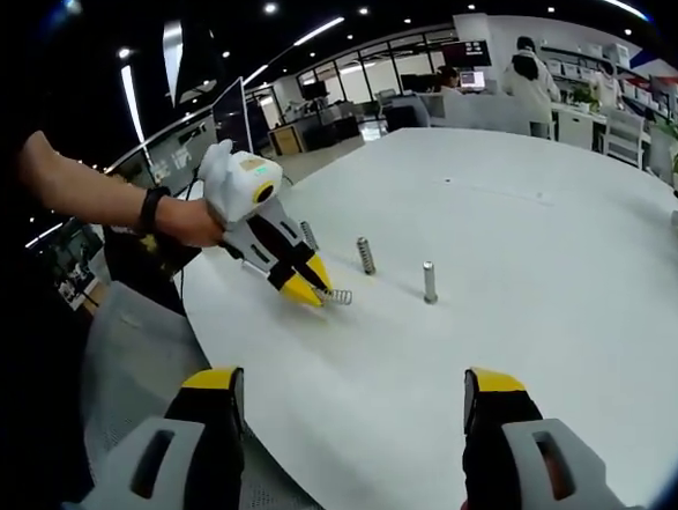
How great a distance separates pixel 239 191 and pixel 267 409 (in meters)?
0.231

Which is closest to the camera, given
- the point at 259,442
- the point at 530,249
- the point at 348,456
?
the point at 348,456

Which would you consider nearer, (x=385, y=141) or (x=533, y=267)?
(x=533, y=267)

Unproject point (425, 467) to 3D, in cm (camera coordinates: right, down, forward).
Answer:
(7.1, 17.9, 13.7)

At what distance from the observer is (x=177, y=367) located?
0.302 m

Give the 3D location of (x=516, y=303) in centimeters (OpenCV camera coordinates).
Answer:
(21.1, 5.6, 23.0)

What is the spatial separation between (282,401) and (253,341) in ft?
0.356

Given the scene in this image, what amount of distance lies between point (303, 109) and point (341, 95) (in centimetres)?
113.0

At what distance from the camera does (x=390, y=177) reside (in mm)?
616

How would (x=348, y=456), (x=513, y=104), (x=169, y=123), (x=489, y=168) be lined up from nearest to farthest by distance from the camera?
(x=348, y=456)
(x=489, y=168)
(x=513, y=104)
(x=169, y=123)

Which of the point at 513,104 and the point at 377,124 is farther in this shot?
the point at 377,124

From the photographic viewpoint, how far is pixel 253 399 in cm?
23.9

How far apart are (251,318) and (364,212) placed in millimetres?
304

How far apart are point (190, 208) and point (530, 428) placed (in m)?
0.333

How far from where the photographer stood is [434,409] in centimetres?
17.9

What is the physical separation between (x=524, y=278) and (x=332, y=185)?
55.6cm

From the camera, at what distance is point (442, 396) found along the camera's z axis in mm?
186

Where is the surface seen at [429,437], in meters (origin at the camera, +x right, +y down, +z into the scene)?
(0.078, 0.160, 0.159)

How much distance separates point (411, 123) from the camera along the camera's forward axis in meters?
3.913

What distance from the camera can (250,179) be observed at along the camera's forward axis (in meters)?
0.207

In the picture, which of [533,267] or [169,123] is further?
[169,123]

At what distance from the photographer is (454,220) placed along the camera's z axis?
0.391 m

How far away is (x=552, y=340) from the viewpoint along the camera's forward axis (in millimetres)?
176
